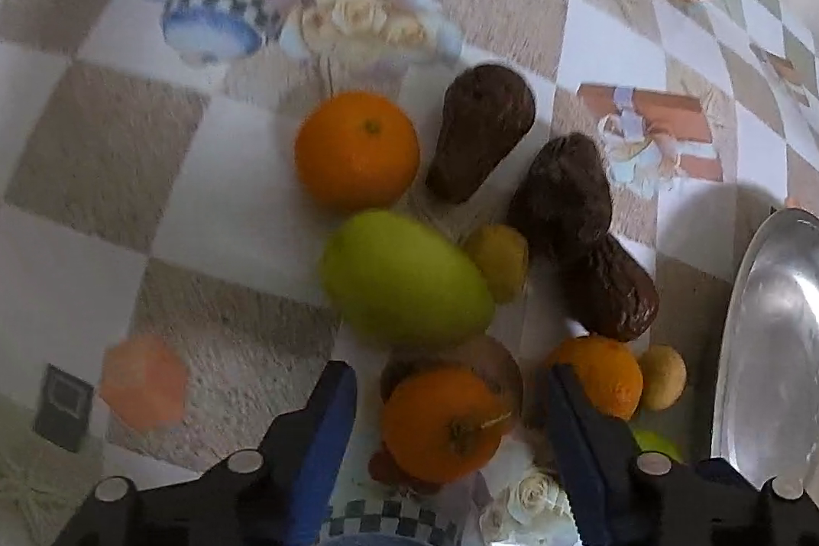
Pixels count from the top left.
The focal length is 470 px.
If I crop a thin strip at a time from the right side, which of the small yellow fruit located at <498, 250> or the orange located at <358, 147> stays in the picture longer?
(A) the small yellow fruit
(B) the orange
B

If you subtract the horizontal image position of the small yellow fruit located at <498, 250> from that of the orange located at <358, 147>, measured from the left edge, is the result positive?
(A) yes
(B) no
B

